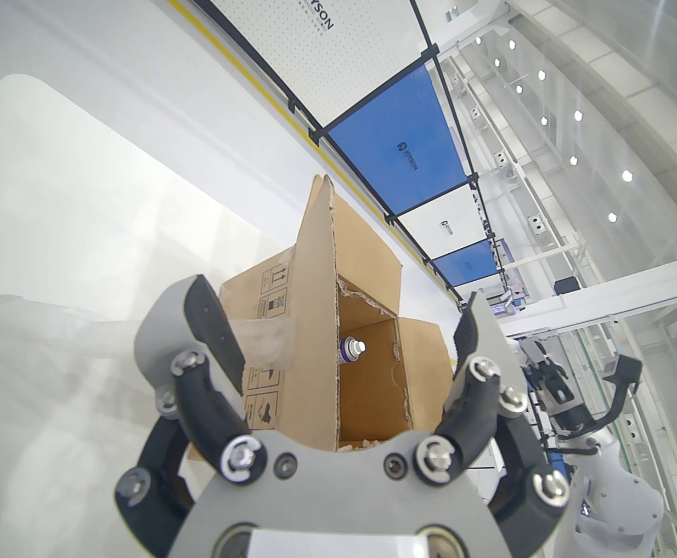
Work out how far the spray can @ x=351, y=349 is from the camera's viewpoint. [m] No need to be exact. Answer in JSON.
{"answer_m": 0.45}

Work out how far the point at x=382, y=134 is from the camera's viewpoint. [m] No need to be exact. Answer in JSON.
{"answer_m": 2.38}

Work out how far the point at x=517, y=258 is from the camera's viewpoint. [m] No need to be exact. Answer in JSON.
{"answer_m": 5.47}

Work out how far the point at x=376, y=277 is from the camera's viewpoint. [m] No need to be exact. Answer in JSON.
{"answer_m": 0.48}

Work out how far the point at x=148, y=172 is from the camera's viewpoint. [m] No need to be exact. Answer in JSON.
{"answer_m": 0.37}

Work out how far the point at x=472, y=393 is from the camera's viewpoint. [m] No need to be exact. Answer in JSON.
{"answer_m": 0.07}

